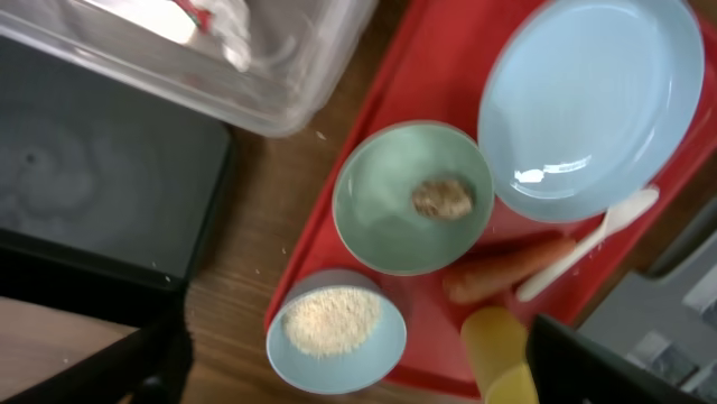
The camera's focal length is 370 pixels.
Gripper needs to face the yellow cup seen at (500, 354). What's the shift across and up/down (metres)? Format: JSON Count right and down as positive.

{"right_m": 0.123, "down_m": 0.183}

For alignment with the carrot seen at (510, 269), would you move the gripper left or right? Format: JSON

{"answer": "right"}

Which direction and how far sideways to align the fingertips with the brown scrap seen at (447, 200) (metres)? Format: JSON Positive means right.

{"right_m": 0.069}

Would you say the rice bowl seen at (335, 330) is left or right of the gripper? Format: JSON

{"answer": "left"}

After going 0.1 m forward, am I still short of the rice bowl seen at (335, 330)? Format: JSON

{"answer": true}

